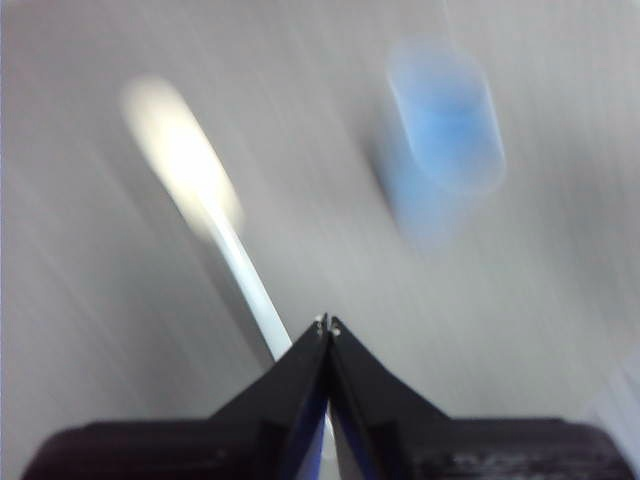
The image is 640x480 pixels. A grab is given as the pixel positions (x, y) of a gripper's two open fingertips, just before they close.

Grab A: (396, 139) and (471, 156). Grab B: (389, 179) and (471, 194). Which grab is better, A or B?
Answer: A

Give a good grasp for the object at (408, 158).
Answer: [[390, 123], [476, 137]]

